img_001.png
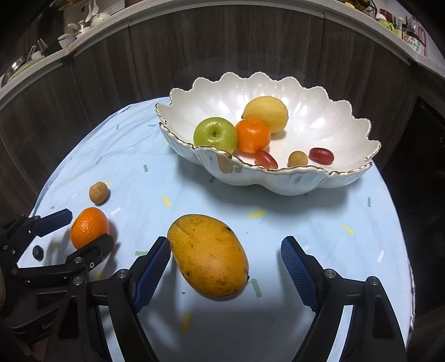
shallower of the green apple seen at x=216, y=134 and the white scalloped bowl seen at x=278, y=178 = white scalloped bowl
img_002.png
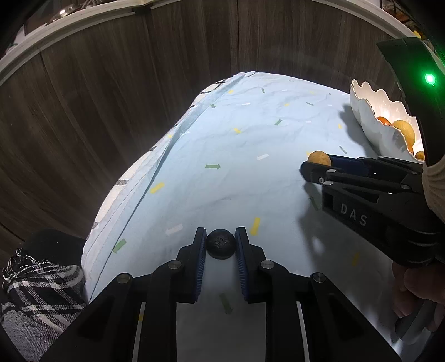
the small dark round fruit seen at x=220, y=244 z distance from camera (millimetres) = 110
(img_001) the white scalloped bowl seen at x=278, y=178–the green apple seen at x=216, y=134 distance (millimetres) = 84
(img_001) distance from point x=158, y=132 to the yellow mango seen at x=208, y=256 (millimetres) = 231
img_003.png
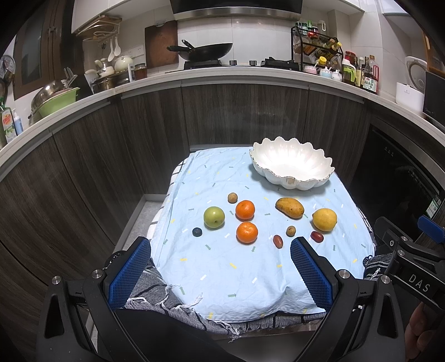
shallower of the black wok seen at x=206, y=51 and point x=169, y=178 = black wok seen at x=206, y=51
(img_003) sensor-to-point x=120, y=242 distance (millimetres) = 814
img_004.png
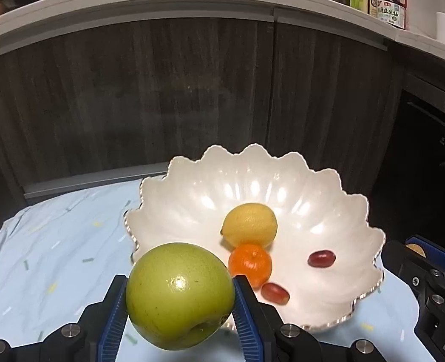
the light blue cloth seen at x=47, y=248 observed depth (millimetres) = 278
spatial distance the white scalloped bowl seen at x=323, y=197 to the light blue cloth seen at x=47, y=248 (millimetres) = 380
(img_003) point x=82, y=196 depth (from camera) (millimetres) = 552
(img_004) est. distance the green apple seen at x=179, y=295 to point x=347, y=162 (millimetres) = 750
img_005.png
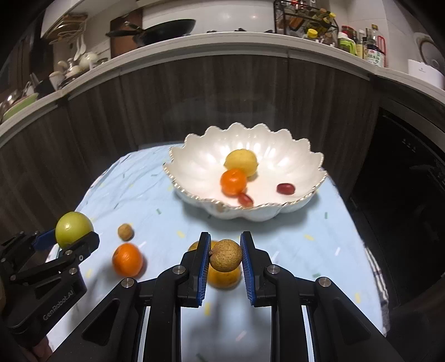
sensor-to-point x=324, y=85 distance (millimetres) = 434
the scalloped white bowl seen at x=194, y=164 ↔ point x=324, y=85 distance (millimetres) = 520
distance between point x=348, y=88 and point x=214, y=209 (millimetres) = 646
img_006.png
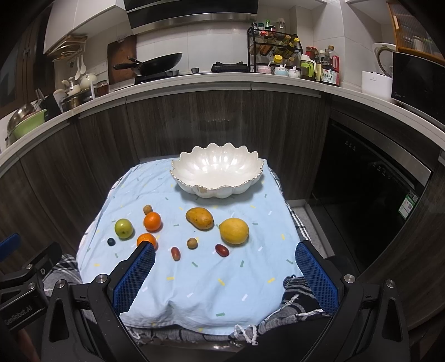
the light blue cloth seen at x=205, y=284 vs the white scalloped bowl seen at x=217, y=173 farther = white scalloped bowl
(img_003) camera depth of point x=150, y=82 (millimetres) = 635
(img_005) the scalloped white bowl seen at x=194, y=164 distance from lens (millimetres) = 352
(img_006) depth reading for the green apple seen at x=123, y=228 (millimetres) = 346
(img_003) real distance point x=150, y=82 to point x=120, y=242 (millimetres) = 854
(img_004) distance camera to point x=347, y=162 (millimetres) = 718
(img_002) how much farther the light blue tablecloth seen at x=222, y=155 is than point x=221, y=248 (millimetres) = 63
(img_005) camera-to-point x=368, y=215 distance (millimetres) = 547
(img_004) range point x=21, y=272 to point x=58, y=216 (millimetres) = 109
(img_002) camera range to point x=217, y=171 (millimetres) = 161
